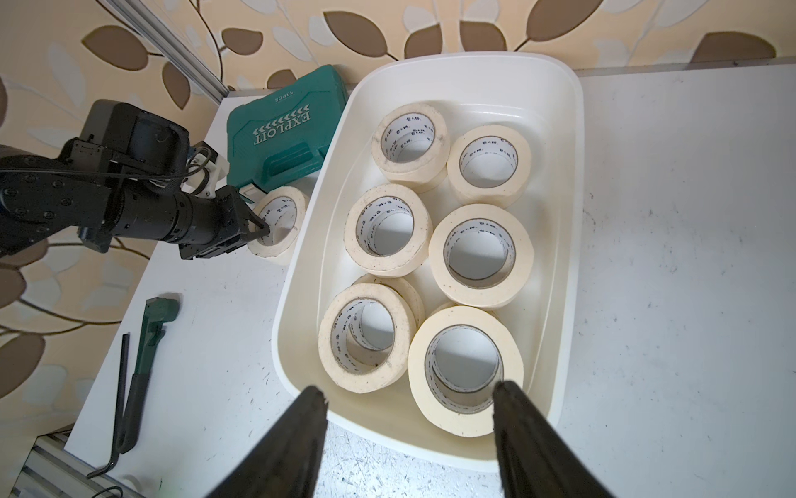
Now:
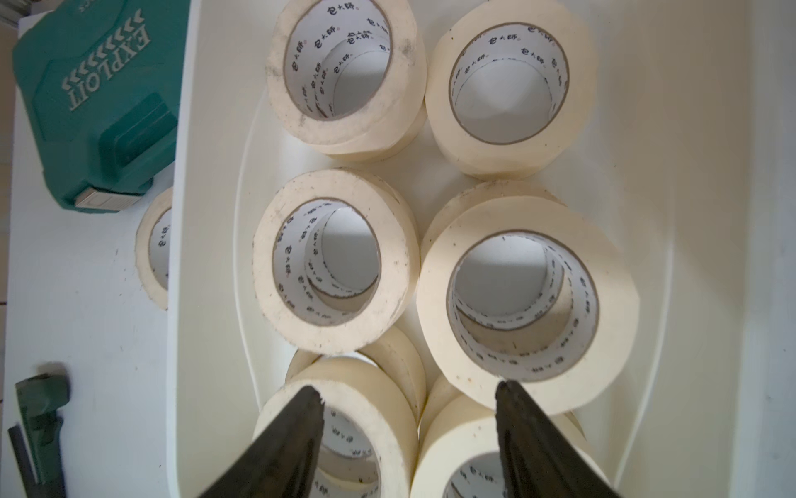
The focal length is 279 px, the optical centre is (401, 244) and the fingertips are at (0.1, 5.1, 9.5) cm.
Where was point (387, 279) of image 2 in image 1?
[415, 236]
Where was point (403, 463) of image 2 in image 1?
[408, 331]
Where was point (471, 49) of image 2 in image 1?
[473, 144]
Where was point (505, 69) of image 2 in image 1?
[491, 158]
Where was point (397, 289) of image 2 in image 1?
[420, 240]
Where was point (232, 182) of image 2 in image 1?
[338, 187]
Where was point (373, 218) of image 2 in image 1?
[414, 207]
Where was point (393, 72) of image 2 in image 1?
[433, 146]
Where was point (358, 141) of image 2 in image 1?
[411, 174]
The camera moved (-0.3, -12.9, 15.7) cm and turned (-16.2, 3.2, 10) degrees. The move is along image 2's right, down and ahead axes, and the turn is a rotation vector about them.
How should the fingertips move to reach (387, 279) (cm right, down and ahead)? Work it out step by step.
Same point in image 1: (415, 236)
Lens distortion: small
With the camera's turn undone = (415, 236) rotated by (16.2, -3.2, -10) degrees = (391, 154)
Parallax in y = 154 - 279 = -125 px
Pixels from centre = 154 - 244 = -90 px
Depth = (focal length · move down - pixels from centre · move ahead) / parallax = (279 · (-12.9) - (-90) · 15.7) / (-125) = (-3599.1 - (-1413)) / (-125) = -2186.1 / (-125) = 17.5 cm
Right of the camera ≈ -0.9 cm
Down from the camera ≈ 2.0 cm
From the fingertips = (right, down, depth) - fingertips = (-0.9, 2.0, 17.5) - (0.1, 5.1, 9.5) = (-1.0, -3.1, 8.0) cm
Between the fingers? no
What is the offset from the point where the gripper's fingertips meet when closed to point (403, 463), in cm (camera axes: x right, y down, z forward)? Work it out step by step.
Same point in image 1: (408, 331)
Lens distortion: small
With the camera's turn undone = (408, 331) rotated by (16.2, -3.2, -10) degrees = (400, 249)
Parallax in y = 249 - 463 = -214 px
Pixels from centre = 249 - 244 = 5 px
Depth = (focal length · move down - pixels from centre · move ahead) / parallax = (279 · (-12.9) - 5 · 15.7) / (-214) = (-3599.1 - 78.5) / (-214) = -3677.6 / (-214) = 17.2 cm
Right of the camera ≈ 0.1 cm
Down from the camera ≈ 12.6 cm
From the fingertips = (right, down, depth) - fingertips = (0.1, 12.6, 17.2) - (0.1, 5.1, 9.5) = (0.0, 7.5, 7.7) cm
Between the fingers? no
